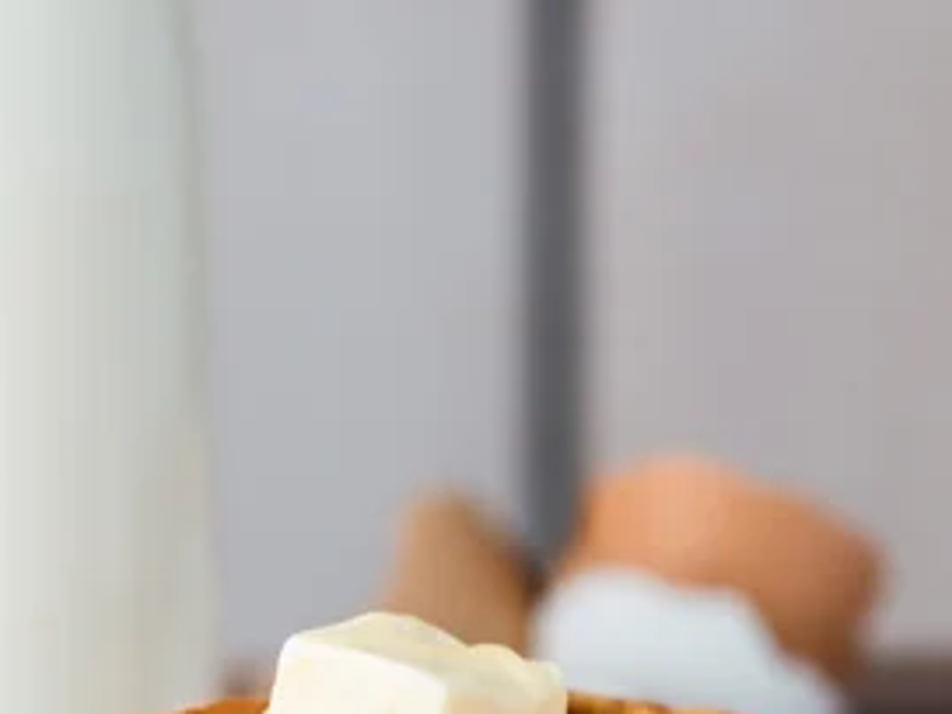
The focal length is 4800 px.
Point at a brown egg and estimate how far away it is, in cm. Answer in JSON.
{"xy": [736, 551], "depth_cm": 80.6}
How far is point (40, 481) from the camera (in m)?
0.695
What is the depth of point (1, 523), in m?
0.693
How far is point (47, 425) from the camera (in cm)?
69.4
